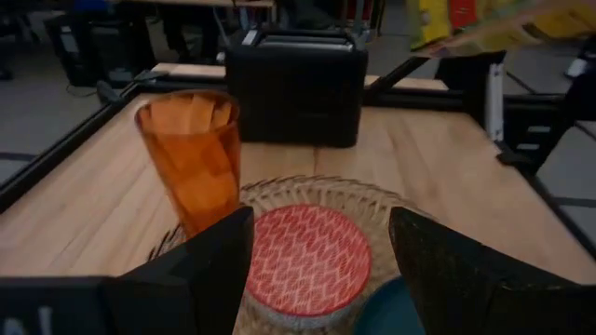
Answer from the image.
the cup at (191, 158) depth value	243 mm
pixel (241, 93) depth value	467 mm
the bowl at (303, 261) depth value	268 mm
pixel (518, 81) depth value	3243 mm
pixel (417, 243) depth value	86 mm
